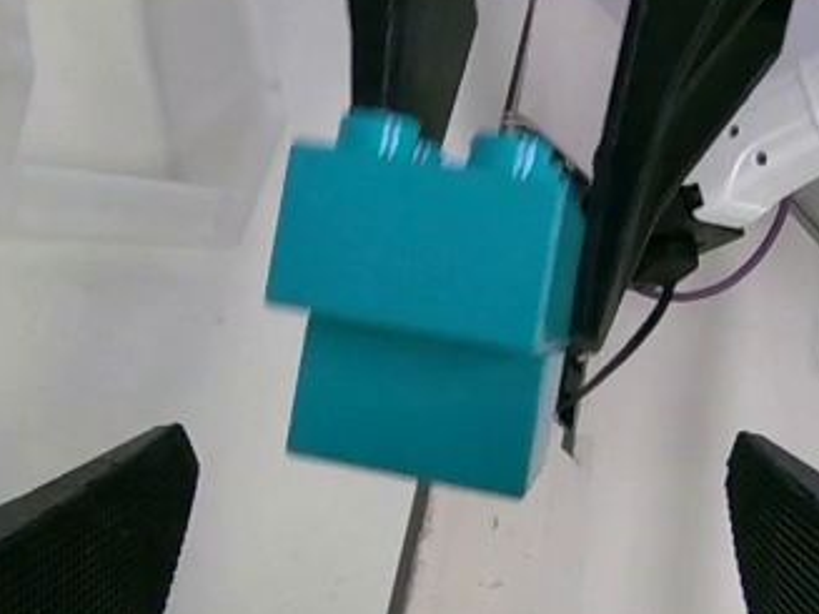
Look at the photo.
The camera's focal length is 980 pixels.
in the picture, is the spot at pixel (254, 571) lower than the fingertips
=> Yes
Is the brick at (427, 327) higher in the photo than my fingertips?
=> Yes
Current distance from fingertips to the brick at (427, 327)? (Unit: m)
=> About 0.047 meters
